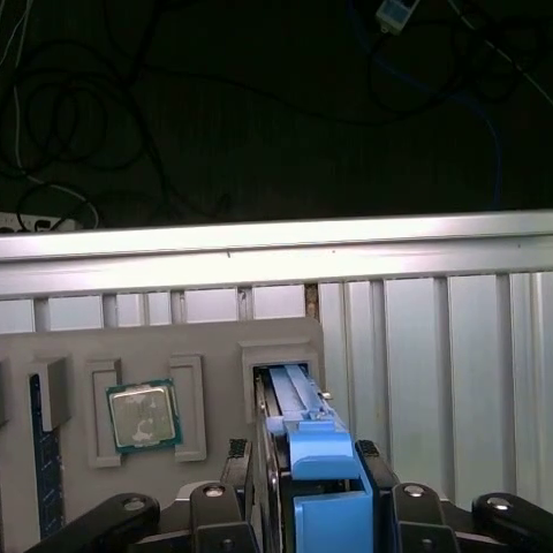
<question>To grasp the square silver processor chip, what opening width is needed?</question>
<answer>1.3 inches</answer>
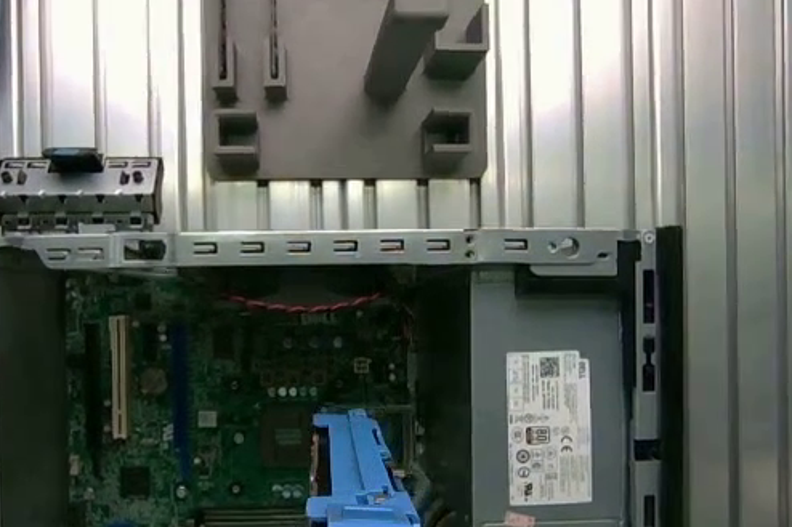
<question>To grasp the white sticker at <547, 382>, what opening width is needed?</question>
<answer>1.6 inches</answer>
